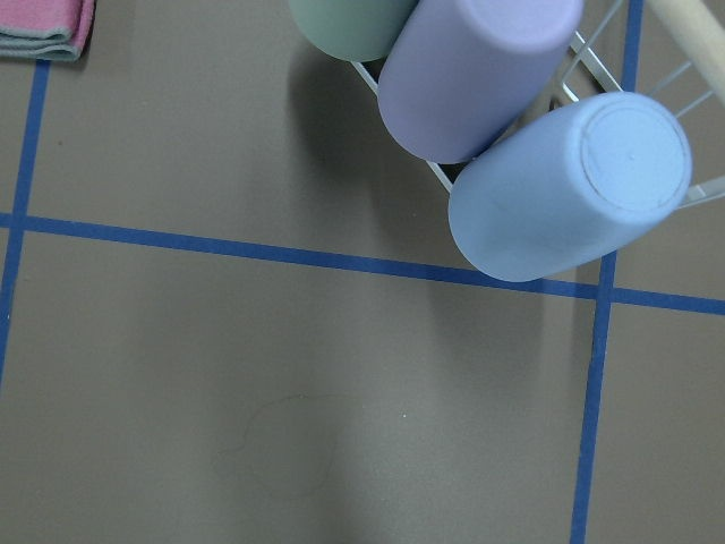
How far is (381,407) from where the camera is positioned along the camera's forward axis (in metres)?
0.350

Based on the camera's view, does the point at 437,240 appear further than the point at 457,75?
Yes

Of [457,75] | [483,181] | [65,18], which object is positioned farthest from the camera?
[65,18]

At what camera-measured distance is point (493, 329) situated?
1.155ft

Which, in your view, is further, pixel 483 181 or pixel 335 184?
pixel 335 184

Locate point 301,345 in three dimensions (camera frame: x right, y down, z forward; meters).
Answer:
(-0.041, 0.050, 0.351)

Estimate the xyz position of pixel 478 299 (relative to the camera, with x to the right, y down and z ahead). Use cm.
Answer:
(7.8, 2.0, 35.2)

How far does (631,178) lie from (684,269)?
200 mm

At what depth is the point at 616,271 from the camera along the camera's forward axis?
1.160 feet

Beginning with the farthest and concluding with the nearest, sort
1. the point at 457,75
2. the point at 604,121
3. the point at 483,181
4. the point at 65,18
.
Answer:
the point at 65,18 > the point at 483,181 > the point at 457,75 > the point at 604,121

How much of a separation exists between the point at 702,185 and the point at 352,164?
0.236 m

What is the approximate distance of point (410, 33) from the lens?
9.47 inches

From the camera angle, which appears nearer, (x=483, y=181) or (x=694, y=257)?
(x=483, y=181)

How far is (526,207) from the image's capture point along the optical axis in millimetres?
221

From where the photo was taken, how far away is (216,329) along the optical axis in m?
0.351

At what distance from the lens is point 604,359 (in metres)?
0.352

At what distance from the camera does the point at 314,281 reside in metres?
0.352

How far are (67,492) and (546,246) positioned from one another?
1.121ft

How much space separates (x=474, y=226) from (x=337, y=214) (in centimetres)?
11.9

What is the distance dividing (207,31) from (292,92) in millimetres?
71

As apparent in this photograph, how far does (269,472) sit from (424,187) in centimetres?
21.7

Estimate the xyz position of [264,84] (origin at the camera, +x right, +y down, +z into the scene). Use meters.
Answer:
(-0.067, -0.126, 0.355)

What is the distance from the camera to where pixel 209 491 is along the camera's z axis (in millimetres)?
348
